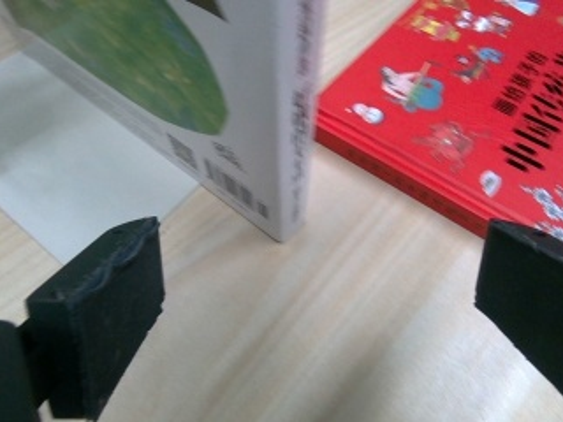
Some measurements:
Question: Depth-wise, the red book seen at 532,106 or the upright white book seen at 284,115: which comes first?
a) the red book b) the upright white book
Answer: b) the upright white book

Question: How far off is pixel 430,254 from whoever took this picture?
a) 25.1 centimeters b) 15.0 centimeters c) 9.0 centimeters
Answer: b) 15.0 centimeters

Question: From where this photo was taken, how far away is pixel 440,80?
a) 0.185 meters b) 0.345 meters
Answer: a) 0.185 meters

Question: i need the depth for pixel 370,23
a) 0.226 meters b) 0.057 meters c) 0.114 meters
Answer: a) 0.226 meters

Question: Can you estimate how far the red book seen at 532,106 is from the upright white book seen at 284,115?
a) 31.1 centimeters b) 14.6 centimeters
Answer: b) 14.6 centimeters

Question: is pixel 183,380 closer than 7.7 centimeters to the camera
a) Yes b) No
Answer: b) No

